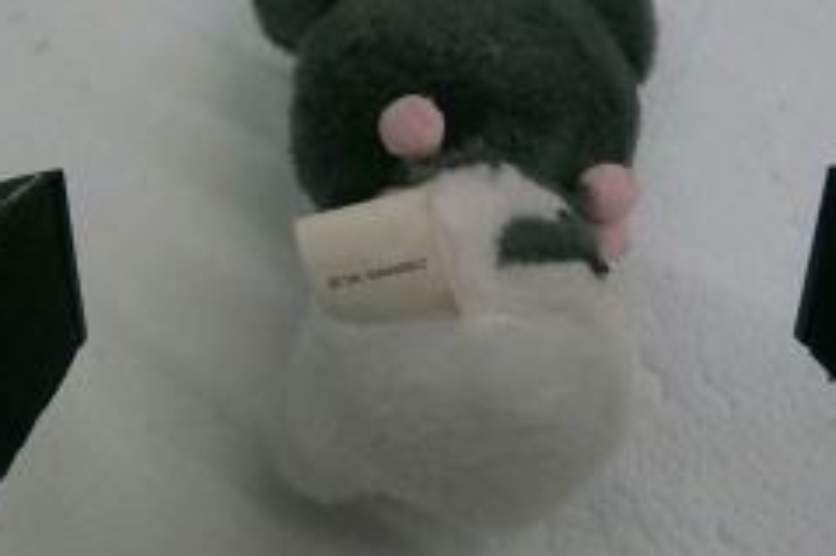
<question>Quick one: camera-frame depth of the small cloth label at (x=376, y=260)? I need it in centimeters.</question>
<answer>9.5 centimeters</answer>
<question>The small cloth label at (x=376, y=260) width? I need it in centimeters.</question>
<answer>1.7 centimeters</answer>
